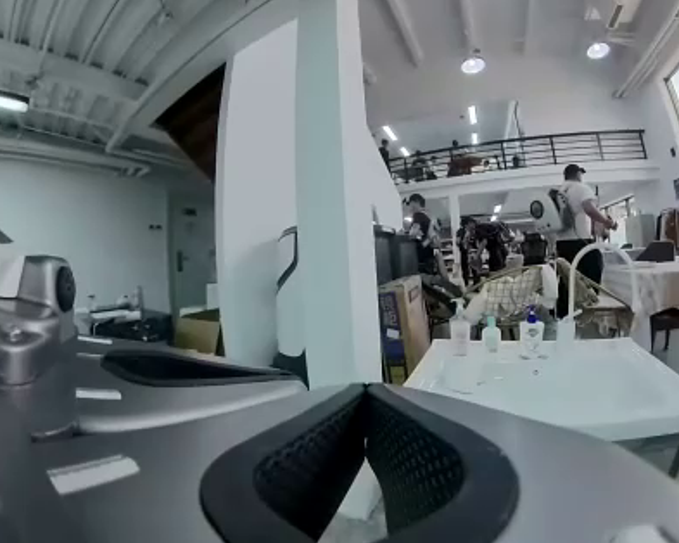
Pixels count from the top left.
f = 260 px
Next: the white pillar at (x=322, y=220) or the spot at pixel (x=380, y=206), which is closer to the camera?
The white pillar at (x=322, y=220)
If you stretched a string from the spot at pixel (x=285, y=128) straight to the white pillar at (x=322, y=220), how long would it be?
1.43 m
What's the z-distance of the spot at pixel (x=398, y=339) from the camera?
1.38 m
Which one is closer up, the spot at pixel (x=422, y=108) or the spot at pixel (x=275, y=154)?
The spot at pixel (x=275, y=154)
